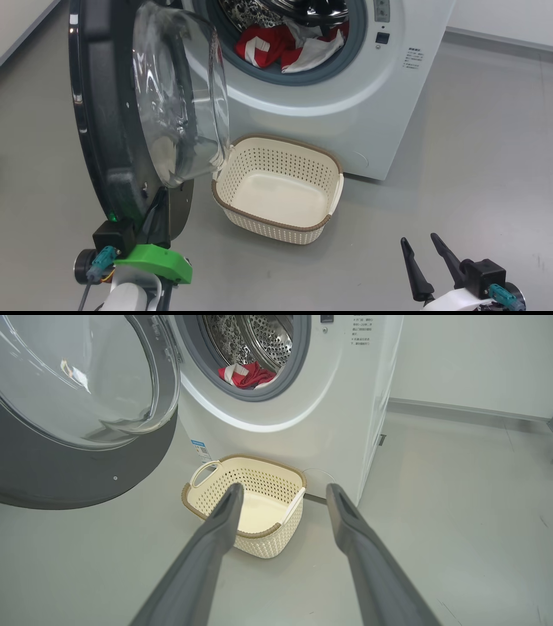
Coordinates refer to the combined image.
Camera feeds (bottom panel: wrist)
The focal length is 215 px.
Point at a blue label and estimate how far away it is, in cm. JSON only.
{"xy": [200, 446], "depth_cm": 72.7}
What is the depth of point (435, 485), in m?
0.649
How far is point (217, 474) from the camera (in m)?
0.619
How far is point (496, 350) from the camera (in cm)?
66.3
